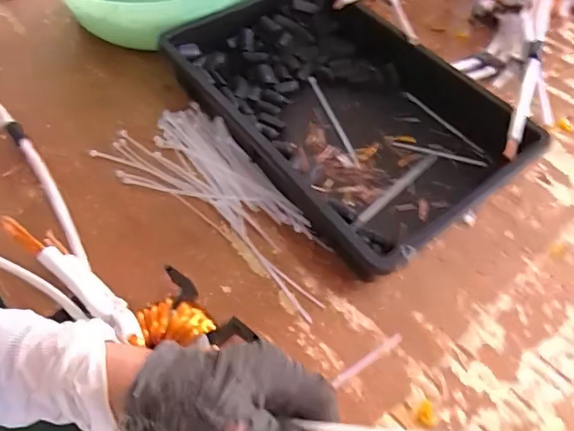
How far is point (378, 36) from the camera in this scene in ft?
1.900

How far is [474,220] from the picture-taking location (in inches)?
19.51

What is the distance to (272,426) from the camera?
0.286 m

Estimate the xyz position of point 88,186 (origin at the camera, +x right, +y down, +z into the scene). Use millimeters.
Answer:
(-203, -31, 491)

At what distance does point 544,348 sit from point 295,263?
22.3 cm

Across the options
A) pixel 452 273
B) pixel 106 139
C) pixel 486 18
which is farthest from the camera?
pixel 486 18

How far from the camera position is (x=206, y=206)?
0.485 metres

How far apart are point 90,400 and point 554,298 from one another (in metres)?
0.397

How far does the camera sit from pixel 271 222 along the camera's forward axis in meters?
0.481

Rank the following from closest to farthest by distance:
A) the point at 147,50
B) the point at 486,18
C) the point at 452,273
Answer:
the point at 452,273 < the point at 147,50 < the point at 486,18

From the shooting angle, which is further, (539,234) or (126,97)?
(126,97)

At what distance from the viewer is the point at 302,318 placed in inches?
17.08

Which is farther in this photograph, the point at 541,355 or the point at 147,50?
the point at 147,50

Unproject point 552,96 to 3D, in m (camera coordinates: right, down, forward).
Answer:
(0.320, -0.145, 0.590)

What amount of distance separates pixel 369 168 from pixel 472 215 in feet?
0.371

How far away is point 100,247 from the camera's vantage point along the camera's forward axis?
458 mm

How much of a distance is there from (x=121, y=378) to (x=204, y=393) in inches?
2.04

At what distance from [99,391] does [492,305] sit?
336 millimetres

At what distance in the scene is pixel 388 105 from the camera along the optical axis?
574 mm

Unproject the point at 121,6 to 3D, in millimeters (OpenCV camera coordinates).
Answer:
(-177, -224, 499)

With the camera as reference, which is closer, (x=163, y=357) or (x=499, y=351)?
(x=163, y=357)

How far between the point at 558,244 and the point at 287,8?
40.3 centimetres

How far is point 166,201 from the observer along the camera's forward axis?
0.491 metres
